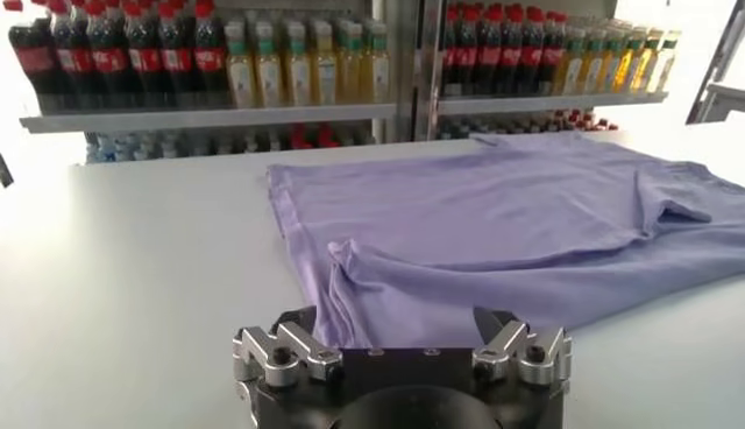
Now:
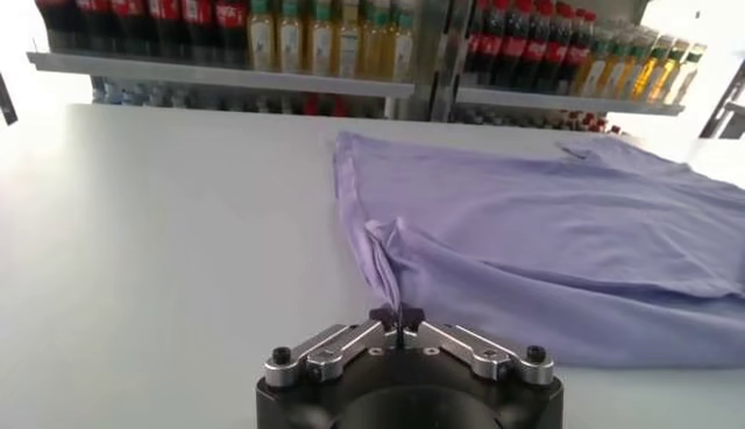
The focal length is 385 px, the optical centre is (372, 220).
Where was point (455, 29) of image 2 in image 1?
[429, 46]
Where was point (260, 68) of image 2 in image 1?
[243, 106]
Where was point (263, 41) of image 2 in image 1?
[243, 80]
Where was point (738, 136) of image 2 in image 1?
[724, 118]
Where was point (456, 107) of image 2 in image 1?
[441, 120]
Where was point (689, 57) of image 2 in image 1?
[665, 44]
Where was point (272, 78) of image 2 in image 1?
[257, 114]
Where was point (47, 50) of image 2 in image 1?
[38, 114]
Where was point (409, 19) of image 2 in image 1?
[382, 41]
